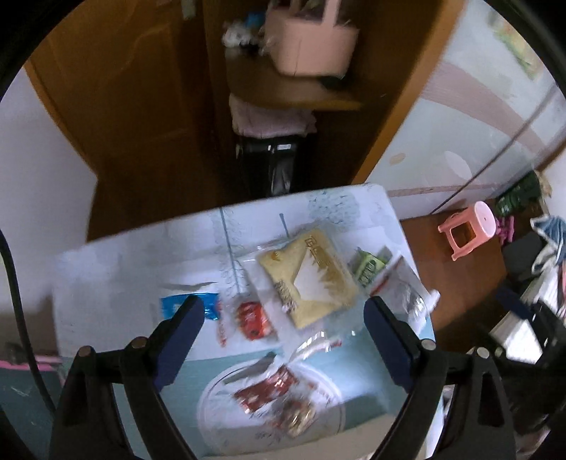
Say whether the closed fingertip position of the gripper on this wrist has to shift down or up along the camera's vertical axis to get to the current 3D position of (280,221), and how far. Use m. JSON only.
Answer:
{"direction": "up", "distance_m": 0.063}

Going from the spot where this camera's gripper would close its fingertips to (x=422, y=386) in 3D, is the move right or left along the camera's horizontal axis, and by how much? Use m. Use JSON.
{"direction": "right", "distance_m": 0.045}

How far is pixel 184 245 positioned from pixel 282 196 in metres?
0.166

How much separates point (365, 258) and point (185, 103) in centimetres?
103.1

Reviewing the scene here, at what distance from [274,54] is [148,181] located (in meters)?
1.045

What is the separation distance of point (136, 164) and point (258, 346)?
130.7cm

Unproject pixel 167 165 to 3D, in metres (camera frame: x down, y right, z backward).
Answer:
(-0.449, -0.683, -1.123)

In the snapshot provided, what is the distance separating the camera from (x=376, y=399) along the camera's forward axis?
235 millimetres

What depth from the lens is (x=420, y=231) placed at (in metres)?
1.121

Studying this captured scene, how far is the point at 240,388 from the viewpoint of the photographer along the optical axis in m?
0.232

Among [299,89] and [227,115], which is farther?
[227,115]

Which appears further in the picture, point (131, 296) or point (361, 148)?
point (361, 148)

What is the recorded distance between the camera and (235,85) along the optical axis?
381 mm

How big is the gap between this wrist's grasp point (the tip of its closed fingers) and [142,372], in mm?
91

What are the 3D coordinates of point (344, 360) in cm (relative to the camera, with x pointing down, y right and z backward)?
(16.3, 8.5, -25.6)

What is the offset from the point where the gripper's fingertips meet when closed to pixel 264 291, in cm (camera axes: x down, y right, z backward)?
(2.7, -2.1, -12.6)

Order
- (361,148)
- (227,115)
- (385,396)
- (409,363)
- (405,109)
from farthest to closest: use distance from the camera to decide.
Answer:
(227,115) → (361,148) → (405,109) → (385,396) → (409,363)

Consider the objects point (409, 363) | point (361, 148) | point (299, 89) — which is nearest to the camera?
point (409, 363)

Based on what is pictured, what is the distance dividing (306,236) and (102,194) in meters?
1.402

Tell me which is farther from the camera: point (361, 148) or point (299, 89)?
point (361, 148)

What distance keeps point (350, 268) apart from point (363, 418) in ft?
0.774

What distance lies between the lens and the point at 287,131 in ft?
2.191

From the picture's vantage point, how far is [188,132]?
0.985 meters

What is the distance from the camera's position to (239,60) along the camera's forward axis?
43.2cm

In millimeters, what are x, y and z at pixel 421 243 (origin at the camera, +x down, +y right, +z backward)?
(17, 821, -1096)

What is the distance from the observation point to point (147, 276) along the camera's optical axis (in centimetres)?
27.4

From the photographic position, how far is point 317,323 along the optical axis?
23.8 centimetres
